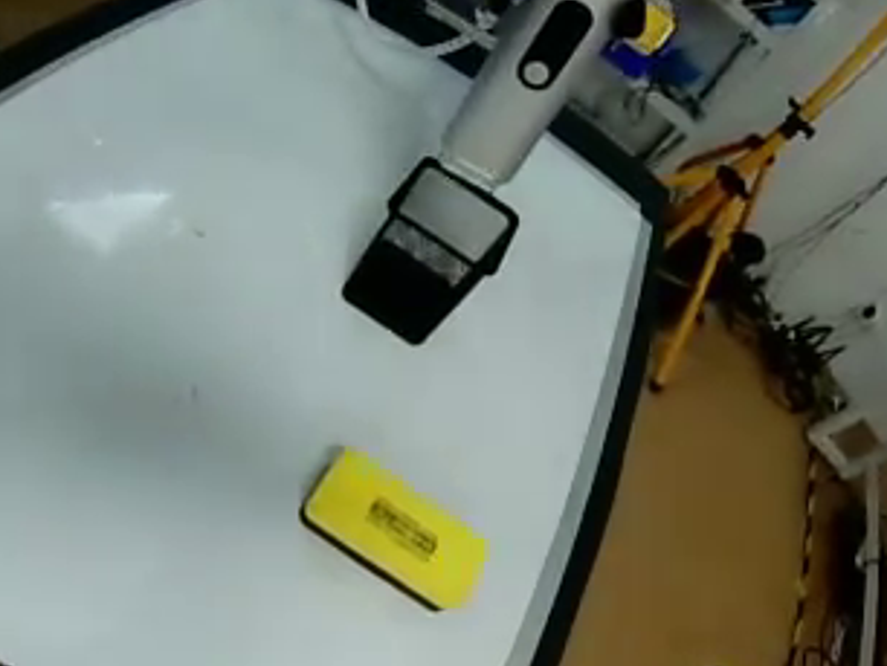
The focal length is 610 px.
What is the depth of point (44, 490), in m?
0.308
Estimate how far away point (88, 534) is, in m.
0.308
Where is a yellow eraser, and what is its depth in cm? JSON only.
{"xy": [360, 508], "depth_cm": 34.5}
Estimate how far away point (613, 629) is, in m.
1.316
